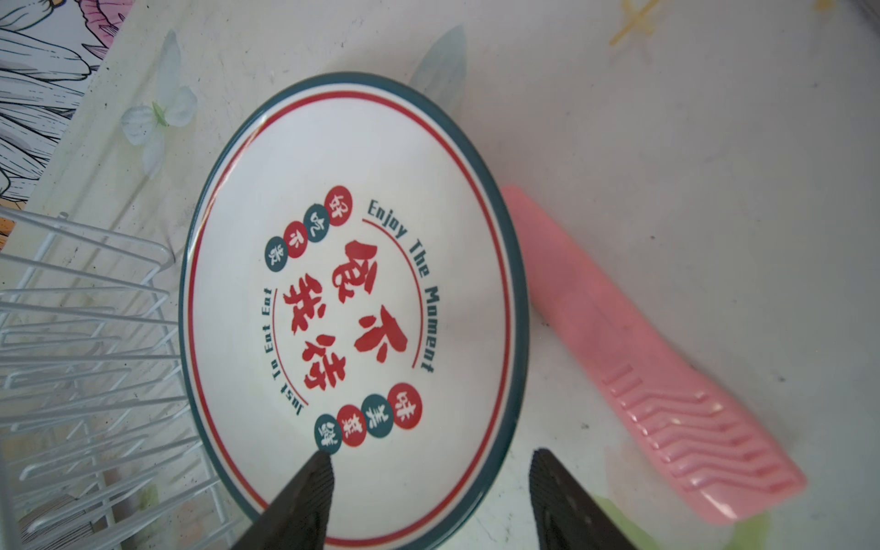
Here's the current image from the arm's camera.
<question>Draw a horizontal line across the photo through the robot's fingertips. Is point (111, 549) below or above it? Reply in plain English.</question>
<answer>In the photo, point (111, 549) is below the robot's fingertips.</answer>
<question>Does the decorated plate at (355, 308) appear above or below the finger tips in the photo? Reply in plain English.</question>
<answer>In the photo, the decorated plate at (355, 308) is above the finger tips.</answer>
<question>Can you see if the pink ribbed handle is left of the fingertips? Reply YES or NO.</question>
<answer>NO</answer>
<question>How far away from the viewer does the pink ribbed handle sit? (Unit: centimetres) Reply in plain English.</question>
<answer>10.5 cm or so.</answer>
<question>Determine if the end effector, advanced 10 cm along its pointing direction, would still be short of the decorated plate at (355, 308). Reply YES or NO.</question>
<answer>NO</answer>
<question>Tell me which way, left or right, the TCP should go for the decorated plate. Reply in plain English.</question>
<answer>Left, as far as I can tell.</answer>
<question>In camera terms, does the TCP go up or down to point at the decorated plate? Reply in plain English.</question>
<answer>In the picture, up.</answer>
